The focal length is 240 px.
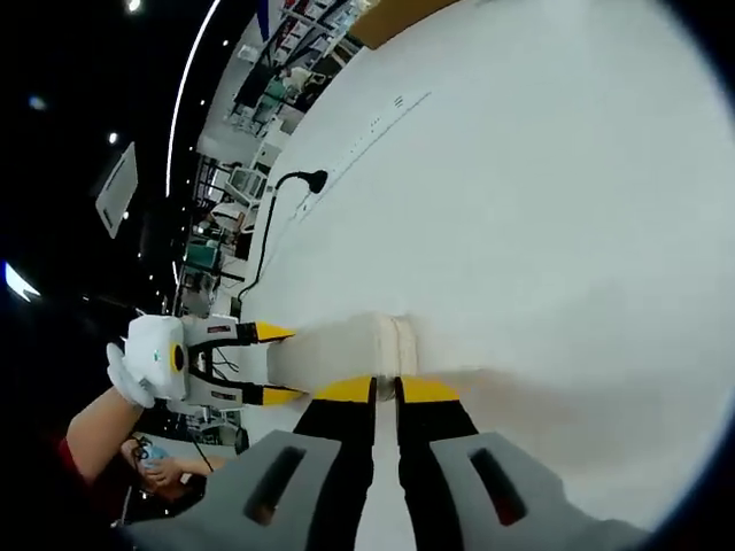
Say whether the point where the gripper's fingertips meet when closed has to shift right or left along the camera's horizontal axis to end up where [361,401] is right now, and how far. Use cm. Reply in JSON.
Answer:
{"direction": "left", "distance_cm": 1.9}

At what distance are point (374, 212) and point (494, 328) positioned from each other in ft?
0.510

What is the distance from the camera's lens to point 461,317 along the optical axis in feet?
0.446

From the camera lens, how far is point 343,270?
0.246 m

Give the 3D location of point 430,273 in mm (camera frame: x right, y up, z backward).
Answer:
(34, -4, -162)

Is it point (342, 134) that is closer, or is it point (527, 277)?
point (527, 277)

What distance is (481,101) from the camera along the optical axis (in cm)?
15.5

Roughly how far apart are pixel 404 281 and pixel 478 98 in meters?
0.171

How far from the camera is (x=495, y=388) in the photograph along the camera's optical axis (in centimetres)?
10.7

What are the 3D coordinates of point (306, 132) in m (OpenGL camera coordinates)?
(-0.215, 0.399, -0.615)

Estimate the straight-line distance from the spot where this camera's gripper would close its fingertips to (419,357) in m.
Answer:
0.027

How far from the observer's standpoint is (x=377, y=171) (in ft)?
0.806

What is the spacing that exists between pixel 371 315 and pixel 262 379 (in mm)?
382

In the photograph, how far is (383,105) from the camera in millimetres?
285

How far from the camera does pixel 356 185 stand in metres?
0.272

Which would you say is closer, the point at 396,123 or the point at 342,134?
the point at 396,123

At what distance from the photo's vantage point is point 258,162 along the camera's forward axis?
3.218 meters

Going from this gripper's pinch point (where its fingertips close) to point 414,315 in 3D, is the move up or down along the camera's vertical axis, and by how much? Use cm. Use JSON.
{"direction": "up", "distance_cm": 2.3}

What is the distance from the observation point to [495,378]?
10.9cm

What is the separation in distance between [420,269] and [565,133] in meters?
0.139

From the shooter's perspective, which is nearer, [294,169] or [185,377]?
[185,377]

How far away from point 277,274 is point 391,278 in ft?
1.016

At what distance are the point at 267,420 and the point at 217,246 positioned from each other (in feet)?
5.811

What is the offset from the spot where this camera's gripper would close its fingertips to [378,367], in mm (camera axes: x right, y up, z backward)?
(-12, 1, 3)

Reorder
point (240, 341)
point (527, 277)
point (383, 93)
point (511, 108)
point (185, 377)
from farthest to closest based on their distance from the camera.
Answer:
point (383, 93) → point (240, 341) → point (185, 377) → point (511, 108) → point (527, 277)

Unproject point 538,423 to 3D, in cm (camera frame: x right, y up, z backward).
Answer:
(7.8, -7.7, -8.2)

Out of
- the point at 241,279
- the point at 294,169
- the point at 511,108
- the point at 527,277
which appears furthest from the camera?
the point at 241,279
